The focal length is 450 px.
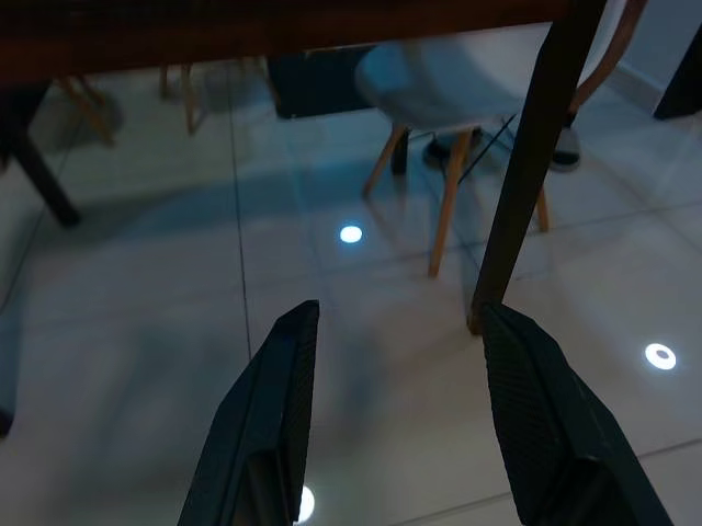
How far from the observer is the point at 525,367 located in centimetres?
8.3

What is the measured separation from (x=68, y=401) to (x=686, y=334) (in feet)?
4.117

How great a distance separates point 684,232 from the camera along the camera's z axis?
1134mm

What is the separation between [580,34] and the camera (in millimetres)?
528

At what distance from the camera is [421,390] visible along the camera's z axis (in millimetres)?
864

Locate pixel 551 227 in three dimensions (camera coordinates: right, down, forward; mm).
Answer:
(517, -74, 1161)

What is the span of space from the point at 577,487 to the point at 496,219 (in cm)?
75.6

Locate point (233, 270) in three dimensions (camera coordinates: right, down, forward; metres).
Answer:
(-0.294, 0.035, 1.107)

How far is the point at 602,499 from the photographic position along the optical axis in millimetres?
67

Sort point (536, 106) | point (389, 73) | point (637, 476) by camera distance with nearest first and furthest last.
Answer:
point (637, 476) → point (536, 106) → point (389, 73)

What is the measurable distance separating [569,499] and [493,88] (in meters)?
0.870

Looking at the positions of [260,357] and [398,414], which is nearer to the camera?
[260,357]

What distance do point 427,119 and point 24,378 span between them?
0.960 metres

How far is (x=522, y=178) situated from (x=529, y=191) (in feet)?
0.085

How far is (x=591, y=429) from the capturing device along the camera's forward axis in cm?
7.0

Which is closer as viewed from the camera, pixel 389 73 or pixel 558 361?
pixel 558 361

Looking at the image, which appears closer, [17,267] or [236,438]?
[236,438]

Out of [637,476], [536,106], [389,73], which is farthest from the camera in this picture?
[389,73]

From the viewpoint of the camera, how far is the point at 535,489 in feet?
0.251

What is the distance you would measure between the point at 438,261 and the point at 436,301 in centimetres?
10.5

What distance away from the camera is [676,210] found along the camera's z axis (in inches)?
46.91

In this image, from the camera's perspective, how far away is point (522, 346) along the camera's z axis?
8.6 centimetres

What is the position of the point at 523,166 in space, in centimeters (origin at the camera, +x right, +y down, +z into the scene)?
(26.2, -13.7, 68.3)
